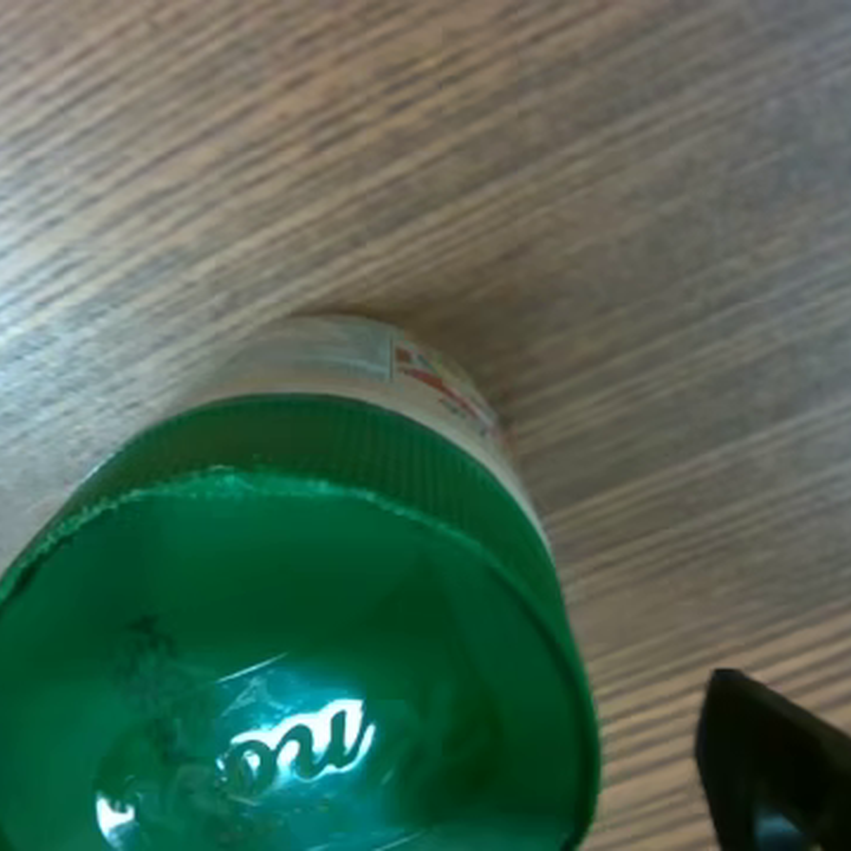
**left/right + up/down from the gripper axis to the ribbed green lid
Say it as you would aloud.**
One centimetre to the left / two centimetres up

